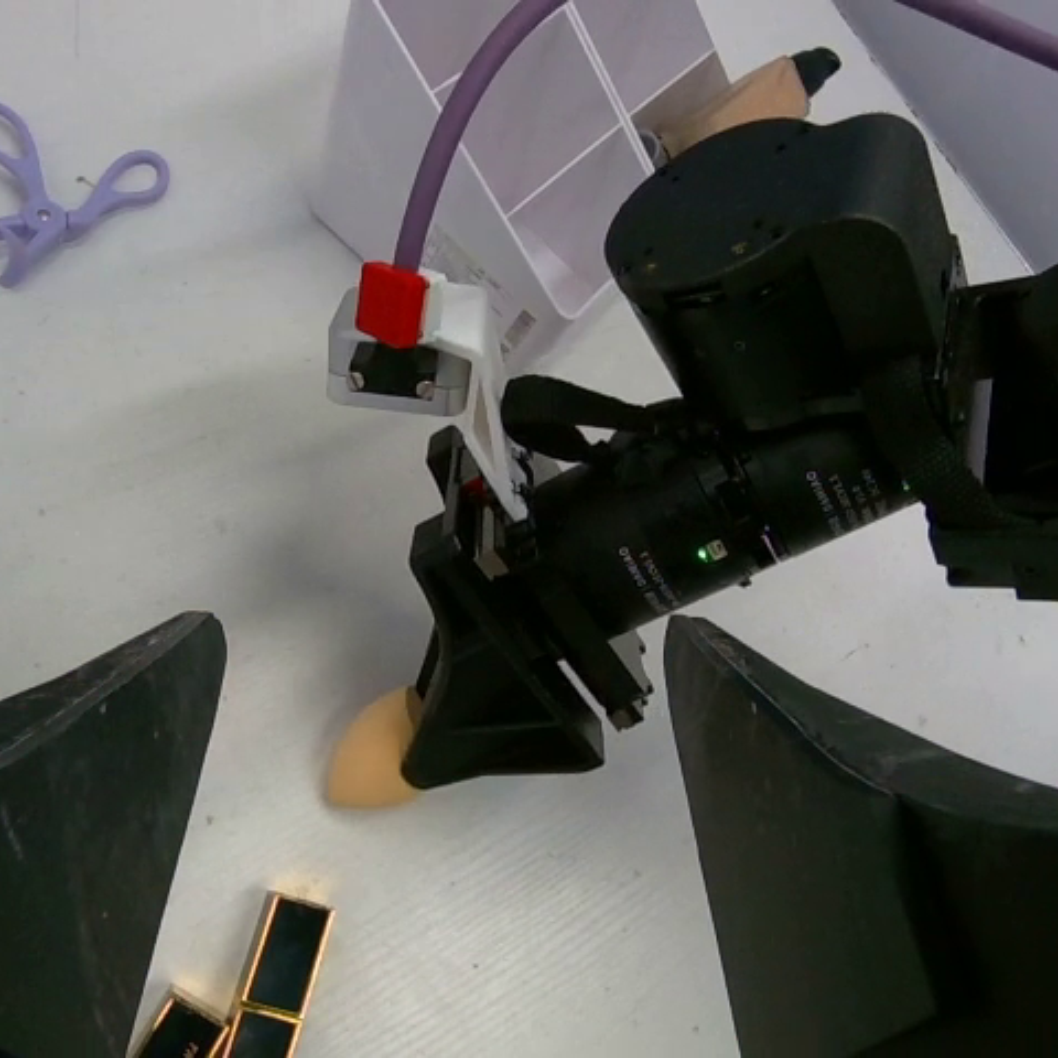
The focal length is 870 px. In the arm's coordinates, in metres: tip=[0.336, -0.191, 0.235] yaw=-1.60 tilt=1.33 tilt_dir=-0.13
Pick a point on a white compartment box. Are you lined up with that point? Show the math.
White compartment box: at (571, 142)
Where the gripper would land if lowered straight down: (269, 796)
Offset right in the image ~ 0.104 m
Offset up in the image ~ 0.300 m
Image right, in the arm's axes = (cos(yaw), sin(yaw)) = (cos(-1.60), sin(-1.60)) = (-0.029, -1.000)
Image up, in the arm's axes = (-sin(yaw), cos(yaw)) = (1.000, -0.029)
Move = offset right * image right + offset up * image up = 0.104 * (-0.029, -1.000) + 0.300 * (1.000, -0.029) = (0.297, -0.113) m
Target = tip + move = (0.336, -0.191) + (0.297, -0.113) = (0.633, -0.304) m
Distance to move = sqrt(0.297**2 + (-0.113)**2) = 0.318 m
Lined up (within 0.02 m)? 0.318 >= 0.02, so no
